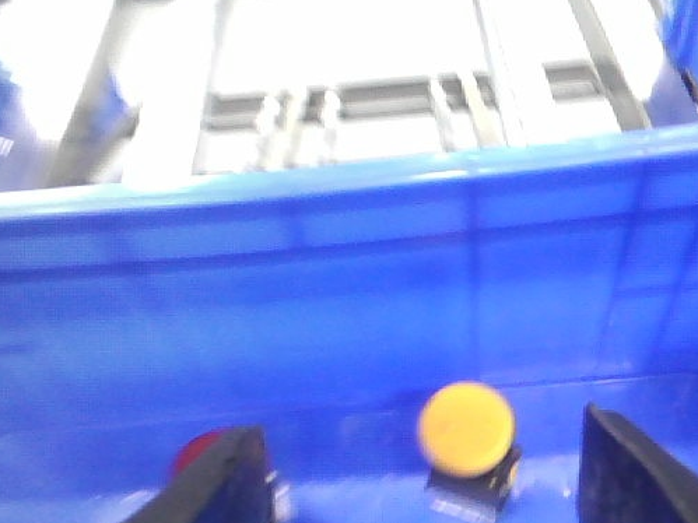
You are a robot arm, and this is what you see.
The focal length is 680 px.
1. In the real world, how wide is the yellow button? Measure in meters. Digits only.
0.039
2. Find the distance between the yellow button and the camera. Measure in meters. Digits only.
0.280
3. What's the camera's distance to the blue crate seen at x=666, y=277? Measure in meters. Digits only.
0.304
